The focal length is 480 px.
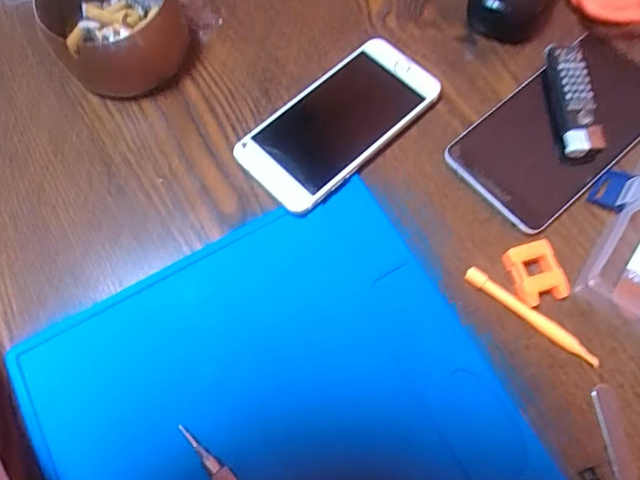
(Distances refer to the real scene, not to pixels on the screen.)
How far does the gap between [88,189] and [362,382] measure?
8.25 inches

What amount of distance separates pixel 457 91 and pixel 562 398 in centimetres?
20.5

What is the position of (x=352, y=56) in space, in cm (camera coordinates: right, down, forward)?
(2.2, -12.7, 33.0)

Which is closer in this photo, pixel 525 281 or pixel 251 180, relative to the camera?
pixel 525 281

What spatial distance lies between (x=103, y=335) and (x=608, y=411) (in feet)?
0.921

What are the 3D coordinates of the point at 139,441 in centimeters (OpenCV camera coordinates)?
(-9.8, 10.9, 25.8)

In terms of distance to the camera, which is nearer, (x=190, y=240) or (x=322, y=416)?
(x=322, y=416)

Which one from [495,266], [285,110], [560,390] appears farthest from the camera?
[285,110]

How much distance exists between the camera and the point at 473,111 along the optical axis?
12.80 inches

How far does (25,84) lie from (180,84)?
10.8 cm

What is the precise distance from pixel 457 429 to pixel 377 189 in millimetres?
146

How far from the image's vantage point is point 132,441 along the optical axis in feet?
0.846

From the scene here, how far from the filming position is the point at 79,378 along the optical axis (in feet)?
0.875

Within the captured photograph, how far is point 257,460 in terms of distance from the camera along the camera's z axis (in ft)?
0.839

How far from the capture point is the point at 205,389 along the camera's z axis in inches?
10.54

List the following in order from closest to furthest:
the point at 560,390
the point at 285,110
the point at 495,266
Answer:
the point at 560,390 < the point at 495,266 < the point at 285,110

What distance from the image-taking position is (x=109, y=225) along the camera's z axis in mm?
297

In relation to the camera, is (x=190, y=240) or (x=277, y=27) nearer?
(x=190, y=240)

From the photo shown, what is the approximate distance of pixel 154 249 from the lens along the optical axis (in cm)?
29.0

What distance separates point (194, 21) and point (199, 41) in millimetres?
15

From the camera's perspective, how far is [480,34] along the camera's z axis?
0.342 m

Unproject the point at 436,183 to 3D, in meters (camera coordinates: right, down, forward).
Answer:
(0.074, -0.036, 0.303)

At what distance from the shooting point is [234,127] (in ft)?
1.061
